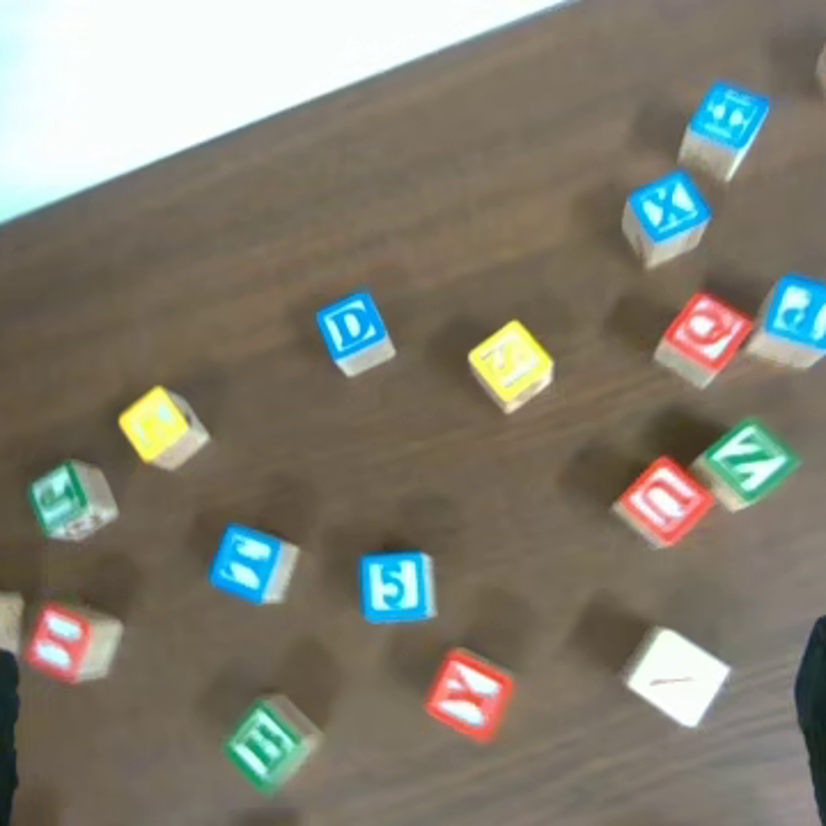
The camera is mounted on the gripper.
1. Which way should the wrist shift in the image, left or right, to go from hovering above the red-lettered cube at 666,501 to hovering above the yellow cube at 508,359?
left
2. Would the red-lettered cube at 666,501 mostly fit inside a crop of the image's right half?
yes
